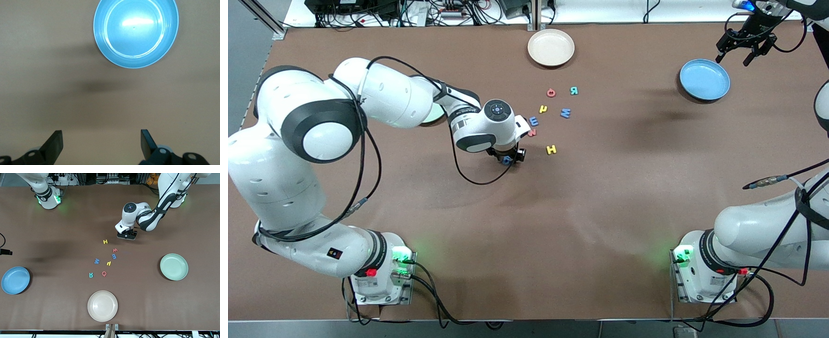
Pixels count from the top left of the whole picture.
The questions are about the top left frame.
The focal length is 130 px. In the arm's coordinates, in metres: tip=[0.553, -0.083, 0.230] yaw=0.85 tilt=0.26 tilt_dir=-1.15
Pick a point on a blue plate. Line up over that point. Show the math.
Blue plate: pixel (136, 31)
Spot straight below the gripper: (114, 76)
Gap right in the image ≈ 0.053 m
Gap up in the image ≈ 0.120 m
Image right, in the arm's axes = (cos(yaw), sin(yaw)) = (cos(0.85), sin(0.85)) = (0.660, 0.751)
Image up, in the arm's axes = (-sin(yaw), cos(yaw)) = (-0.751, 0.660)
Move = gap right * image right + gap up * image up = 0.053 * (0.660, 0.751) + 0.120 * (-0.751, 0.660) = (-0.055, 0.119) m
Target = tip + move = (0.553, -0.083) + (-0.055, 0.119) = (0.498, 0.036) m
Length of the move = sqrt((-0.055)^2 + 0.119^2) = 0.131 m
Lined up before moving (within 0.02 m)? 0.131 >= 0.02, so no
